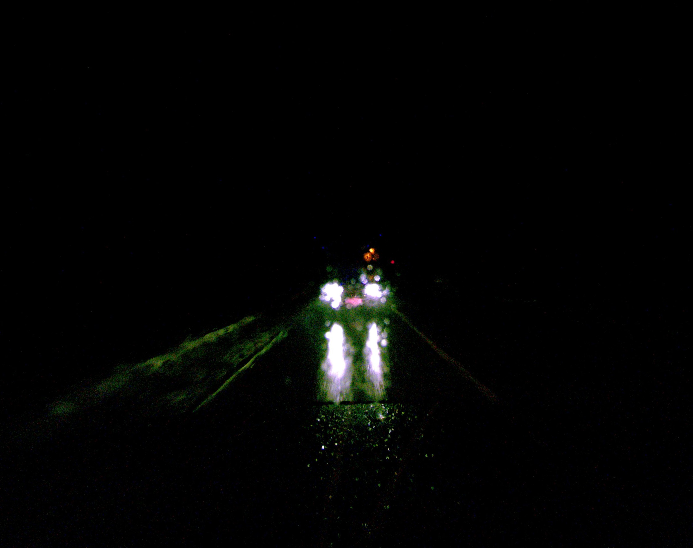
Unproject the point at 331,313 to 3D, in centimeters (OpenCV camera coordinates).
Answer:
(-57, 157, 1006)

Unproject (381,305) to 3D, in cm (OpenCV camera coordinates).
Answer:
(160, 147, 1173)

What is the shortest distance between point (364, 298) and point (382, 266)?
58122mm

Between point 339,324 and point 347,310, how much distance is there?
50.2 inches

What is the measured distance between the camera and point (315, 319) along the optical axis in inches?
356

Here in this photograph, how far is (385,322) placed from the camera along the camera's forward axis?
811 cm

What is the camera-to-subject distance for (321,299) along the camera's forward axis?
14253mm

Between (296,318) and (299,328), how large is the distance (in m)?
1.26

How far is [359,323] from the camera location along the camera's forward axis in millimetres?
8076

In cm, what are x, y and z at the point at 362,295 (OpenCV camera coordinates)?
(65, 86, 1009)

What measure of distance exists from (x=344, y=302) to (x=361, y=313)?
75cm

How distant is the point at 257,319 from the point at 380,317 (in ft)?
13.8

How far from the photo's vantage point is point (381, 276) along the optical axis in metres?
51.1

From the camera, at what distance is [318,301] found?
43.9ft

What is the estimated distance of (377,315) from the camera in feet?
32.2

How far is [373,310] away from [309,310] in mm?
2636

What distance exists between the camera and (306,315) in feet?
31.5

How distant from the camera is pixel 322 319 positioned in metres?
9.07
